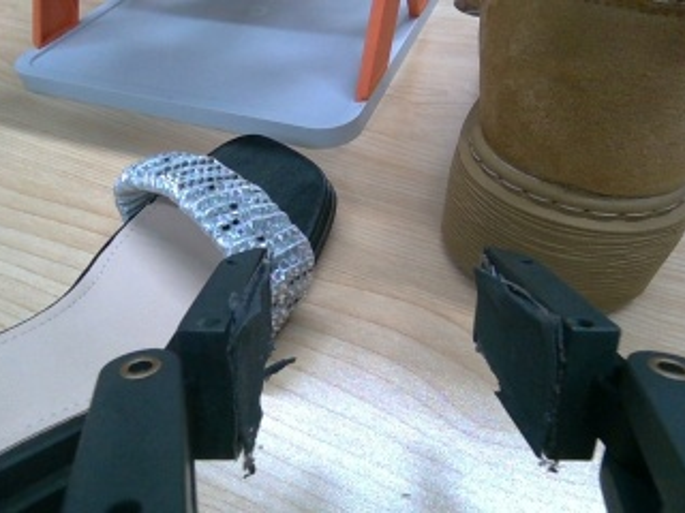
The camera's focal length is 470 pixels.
Input: Report the depth value at point (71, 204). Use a full sentence.
Output: From the look of it, point (71, 204) is 226 millimeters from the camera.
Input: the depth at point (596, 116)? Use a full sentence.
Output: The picture puts point (596, 116) at a depth of 131 millimeters.
Input: distance point (457, 351) and point (78, 86)
Use a full sentence.
Output: From point (457, 351) to point (78, 86) it is 271 millimeters.
Input: What's the spatial distance between point (330, 274) and point (161, 321)? Use a full sentence.
Output: A string stretched from point (330, 274) to point (161, 321) would measure 68 millimeters.
Input: Between point (596, 116) and point (71, 204), how far is it? Use a full sentence.
Output: The real-world distance between point (71, 204) and point (596, 116) is approximately 226 millimeters.
